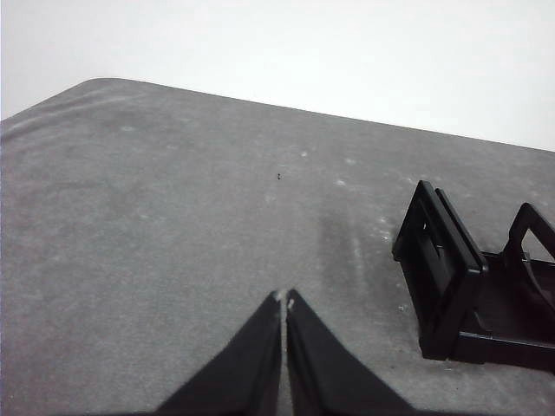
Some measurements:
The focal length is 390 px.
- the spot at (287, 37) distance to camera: 65.2 cm
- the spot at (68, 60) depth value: 69.7 cm
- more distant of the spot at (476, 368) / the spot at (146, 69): the spot at (146, 69)
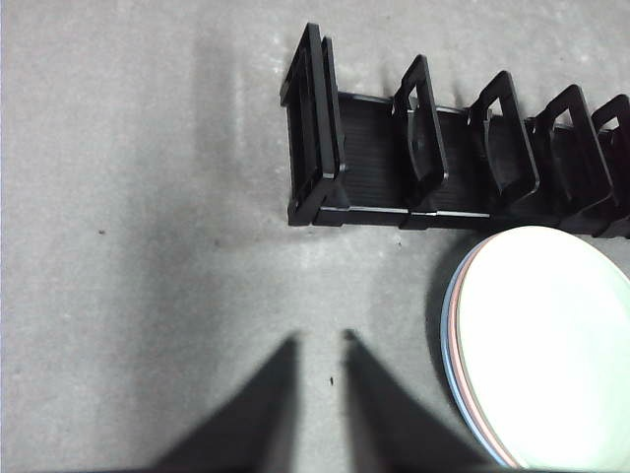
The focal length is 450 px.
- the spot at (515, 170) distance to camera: 40.7 cm
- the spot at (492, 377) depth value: 33.2 cm
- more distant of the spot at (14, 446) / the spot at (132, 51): the spot at (132, 51)
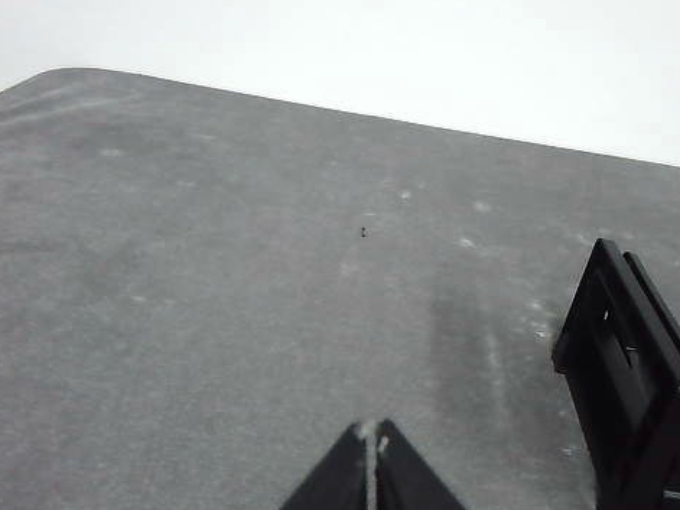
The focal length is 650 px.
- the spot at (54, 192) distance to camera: 47.0 cm
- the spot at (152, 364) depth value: 32.2 cm
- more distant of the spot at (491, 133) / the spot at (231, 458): the spot at (491, 133)
